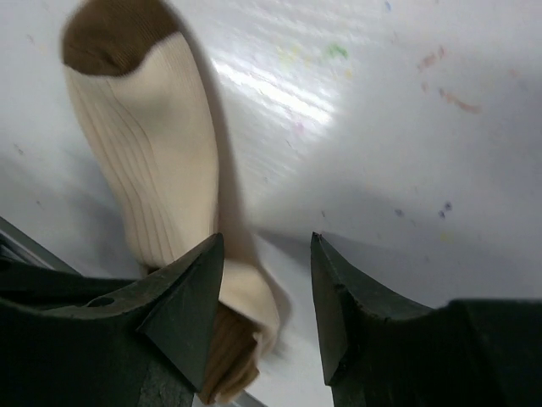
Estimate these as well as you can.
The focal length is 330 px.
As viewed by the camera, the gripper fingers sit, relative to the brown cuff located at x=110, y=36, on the right.
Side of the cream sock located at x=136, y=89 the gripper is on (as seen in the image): right
